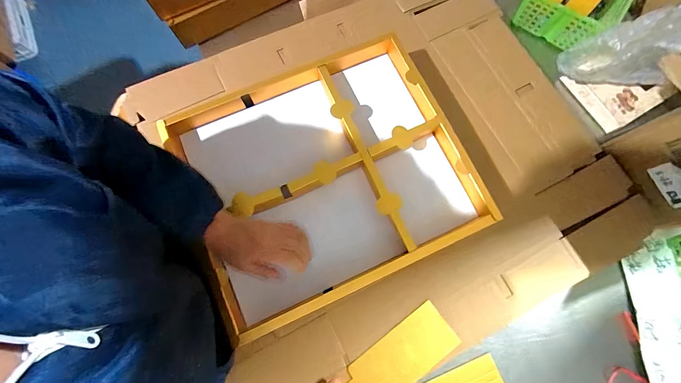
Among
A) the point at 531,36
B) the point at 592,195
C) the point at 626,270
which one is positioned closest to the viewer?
the point at 592,195

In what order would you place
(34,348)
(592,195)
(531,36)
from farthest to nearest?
(531,36) → (592,195) → (34,348)

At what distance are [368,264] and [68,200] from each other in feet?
1.23

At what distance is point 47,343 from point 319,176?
0.35 m

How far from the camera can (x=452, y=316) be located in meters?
0.49

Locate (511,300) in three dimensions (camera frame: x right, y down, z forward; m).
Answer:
(0.299, 0.190, 0.499)

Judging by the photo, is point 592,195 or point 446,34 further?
point 446,34

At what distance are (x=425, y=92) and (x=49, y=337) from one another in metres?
0.53

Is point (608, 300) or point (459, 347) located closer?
point (459, 347)

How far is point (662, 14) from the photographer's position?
550mm

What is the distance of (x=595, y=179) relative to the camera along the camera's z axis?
0.55m

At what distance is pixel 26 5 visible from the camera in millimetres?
1499

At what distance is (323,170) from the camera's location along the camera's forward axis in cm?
46.6

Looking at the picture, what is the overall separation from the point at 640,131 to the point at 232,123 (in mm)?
742

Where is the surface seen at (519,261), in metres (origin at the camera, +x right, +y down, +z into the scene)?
(0.323, 0.126, 0.516)

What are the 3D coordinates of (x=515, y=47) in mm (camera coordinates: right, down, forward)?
(369, -305, 603)

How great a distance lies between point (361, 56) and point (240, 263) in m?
0.42

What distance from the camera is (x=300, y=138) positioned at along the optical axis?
514 mm

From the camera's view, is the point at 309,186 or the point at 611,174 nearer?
the point at 309,186

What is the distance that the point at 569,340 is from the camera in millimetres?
570

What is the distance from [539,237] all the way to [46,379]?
649mm

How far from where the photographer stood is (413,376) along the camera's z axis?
0.47 meters

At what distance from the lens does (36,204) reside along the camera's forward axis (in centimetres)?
20.8
